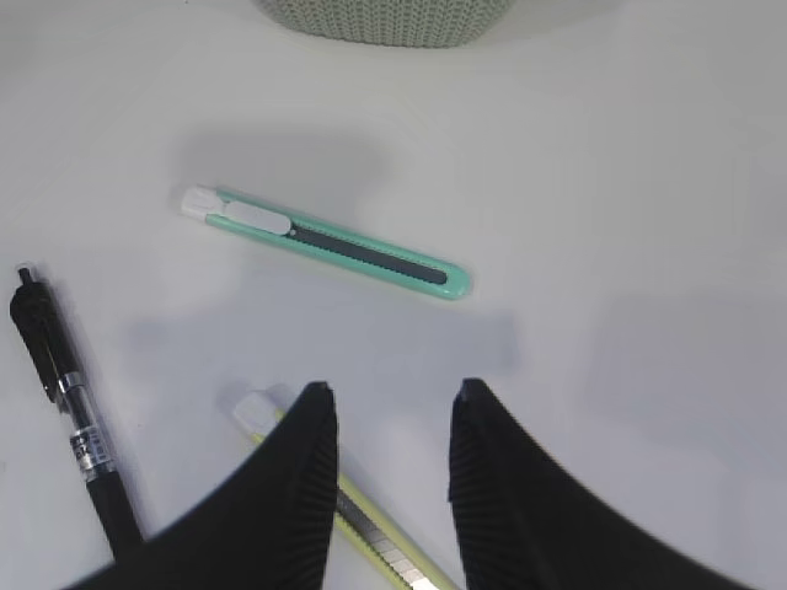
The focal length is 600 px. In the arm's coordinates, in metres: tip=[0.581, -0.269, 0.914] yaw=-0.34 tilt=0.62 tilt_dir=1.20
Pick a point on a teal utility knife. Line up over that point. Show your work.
Teal utility knife: at (239, 214)
Going straight down, the gripper lands at: (377, 393)
Offset right in the picture ≈ -0.059 m
Offset up in the picture ≈ 0.077 m
Picture right, in the arm's axes = (cos(yaw), sin(yaw)) = (cos(-0.34), sin(-0.34)) = (0.943, -0.333)
Picture up, in the arm's axes = (-sin(yaw), cos(yaw)) = (0.333, 0.943)
Move = offset right * picture right + offset up * picture up = -0.059 * (0.943, -0.333) + 0.077 * (0.333, 0.943) = (-0.030, 0.092) m
Target = tip + move = (0.581, -0.269) + (-0.030, 0.092) = (0.551, -0.177) m
Distance to move = sqrt((-0.030)^2 + 0.092^2) = 0.097 m
Lined up to begin with (within 0.02 m)? 0.097 >= 0.02, so no
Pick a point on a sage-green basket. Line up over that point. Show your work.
Sage-green basket: at (406, 23)
Going straight down, the gripper lands at: (377, 393)
Offset right in the picture ≈ 0.013 m
Offset up in the picture ≈ 0.163 m
Picture right, in the arm's axes = (cos(yaw), sin(yaw)) = (cos(-0.34), sin(-0.34)) = (0.943, -0.333)
Picture up, in the arm's axes = (-sin(yaw), cos(yaw)) = (0.333, 0.943)
Move = offset right * picture right + offset up * picture up = 0.013 * (0.943, -0.333) + 0.163 * (0.333, 0.943) = (0.067, 0.149) m
Target = tip + move = (0.581, -0.269) + (0.067, 0.149) = (0.648, -0.120) m
Distance to move = sqrt(0.067^2 + 0.149^2) = 0.163 m
Lined up to begin with (within 0.02 m)? 0.163 >= 0.02, so no
